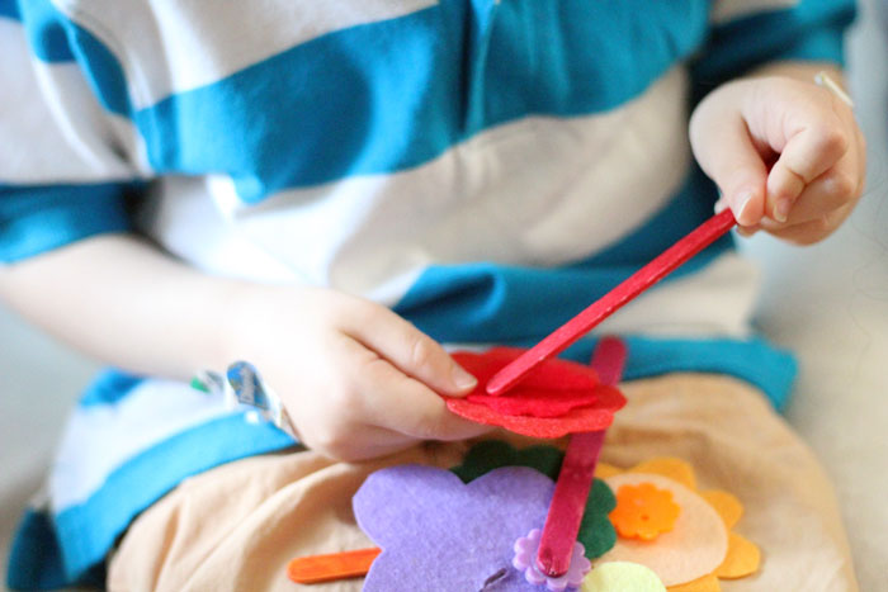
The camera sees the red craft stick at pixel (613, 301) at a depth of 402 mm.
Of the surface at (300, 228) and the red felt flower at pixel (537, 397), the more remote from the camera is the surface at (300, 228).
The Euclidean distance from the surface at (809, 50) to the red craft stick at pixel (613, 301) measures 220 mm.
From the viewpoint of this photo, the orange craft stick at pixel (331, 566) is 424 mm away.
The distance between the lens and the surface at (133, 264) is 535 mm.
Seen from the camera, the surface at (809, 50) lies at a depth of 556 mm.
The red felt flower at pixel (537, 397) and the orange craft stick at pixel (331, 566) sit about 92 mm from each other.
